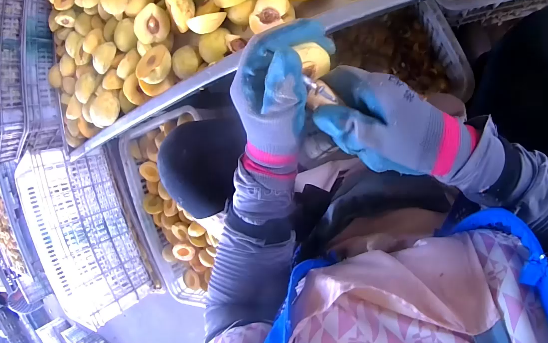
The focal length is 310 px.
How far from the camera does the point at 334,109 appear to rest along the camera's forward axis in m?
0.233

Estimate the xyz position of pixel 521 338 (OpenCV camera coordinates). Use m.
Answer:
(0.141, 0.111, 0.120)

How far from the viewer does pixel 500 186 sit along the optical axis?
206 mm

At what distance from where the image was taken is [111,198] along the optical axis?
0.882m

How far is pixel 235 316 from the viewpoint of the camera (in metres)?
0.311

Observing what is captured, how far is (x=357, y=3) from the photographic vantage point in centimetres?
29.7

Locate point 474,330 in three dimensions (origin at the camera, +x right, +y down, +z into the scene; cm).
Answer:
(12.9, 11.7, 15.6)

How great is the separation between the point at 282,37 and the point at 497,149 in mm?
199

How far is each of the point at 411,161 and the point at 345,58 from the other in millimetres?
520

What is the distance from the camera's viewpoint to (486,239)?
217 millimetres

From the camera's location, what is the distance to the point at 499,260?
7.39 inches

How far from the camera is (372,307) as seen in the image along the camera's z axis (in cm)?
21.1

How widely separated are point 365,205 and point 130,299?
783mm

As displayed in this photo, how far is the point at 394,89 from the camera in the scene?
208mm

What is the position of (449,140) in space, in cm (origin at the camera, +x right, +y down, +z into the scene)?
(13.0, -2.0, 20.1)
